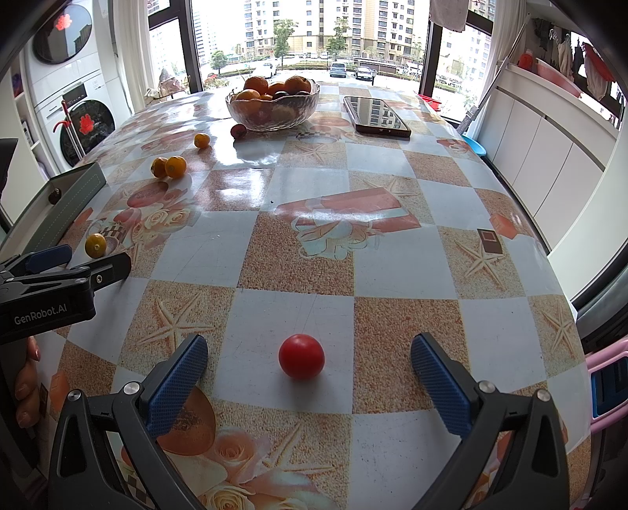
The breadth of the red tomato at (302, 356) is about 0.019 m.
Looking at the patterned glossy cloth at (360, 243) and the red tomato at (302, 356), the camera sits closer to the red tomato.
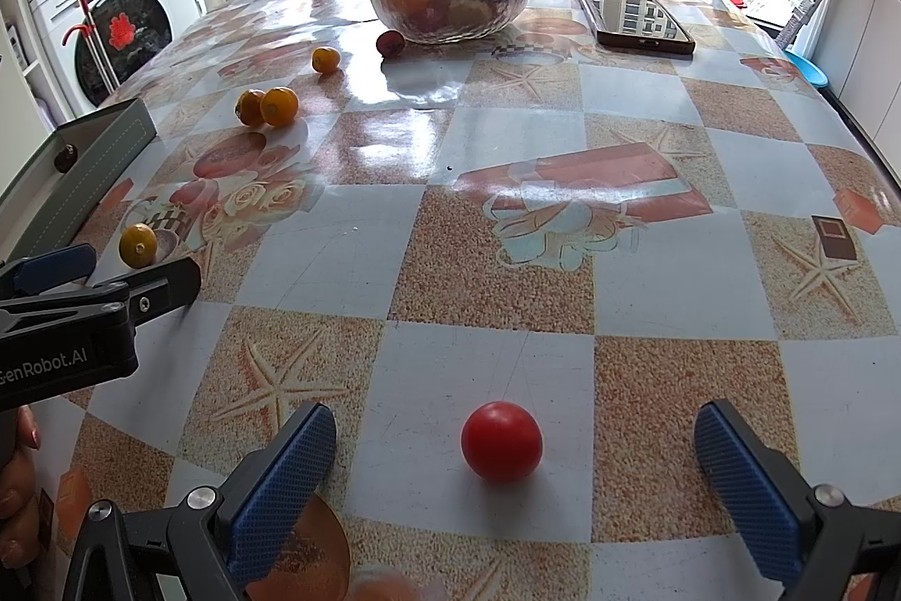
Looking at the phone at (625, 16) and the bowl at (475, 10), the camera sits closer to the bowl.
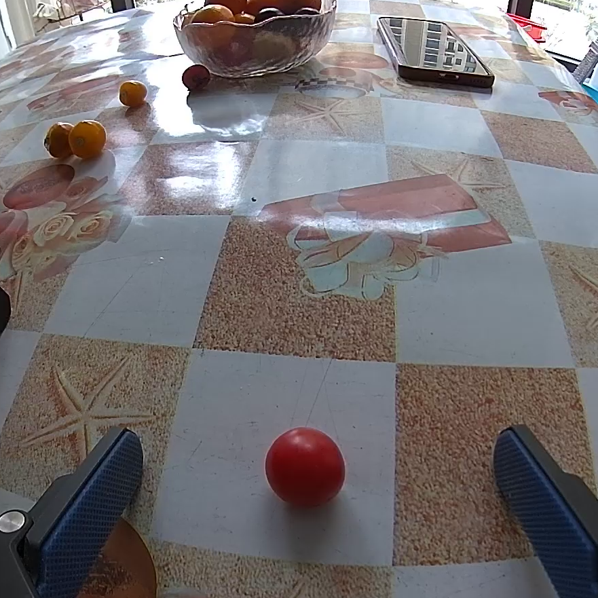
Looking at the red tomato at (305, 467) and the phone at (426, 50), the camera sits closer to the red tomato.
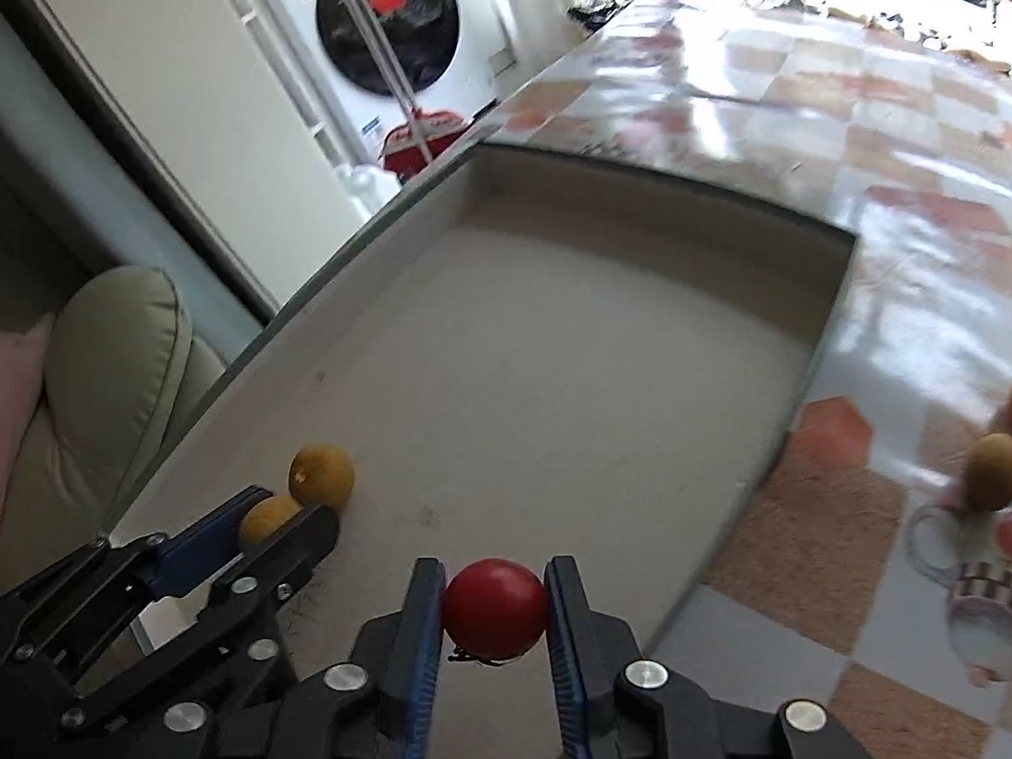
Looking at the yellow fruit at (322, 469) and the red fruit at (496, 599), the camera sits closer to the red fruit.
